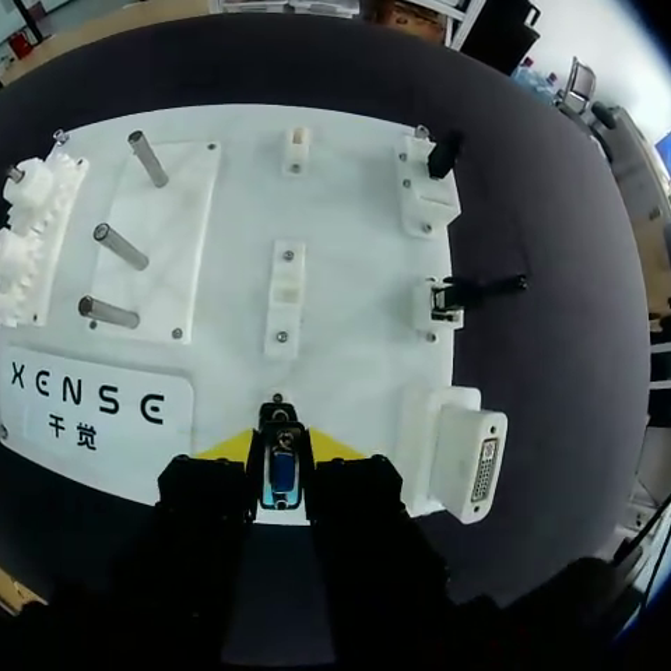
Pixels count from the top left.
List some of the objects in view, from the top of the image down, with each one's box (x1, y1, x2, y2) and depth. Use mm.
- white plastic block: [282, 127, 312, 178]; 143 mm
- metal peg: [127, 130, 169, 187]; 101 mm
- white plastic block: [396, 136, 461, 240]; 138 mm
- metal peg: [94, 222, 148, 271]; 94 mm
- white plastic block: [263, 240, 306, 361]; 141 mm
- white plastic block: [412, 278, 464, 338]; 138 mm
- metal peg: [78, 296, 140, 329]; 90 mm
- white plastic block: [394, 386, 507, 524]; 106 mm

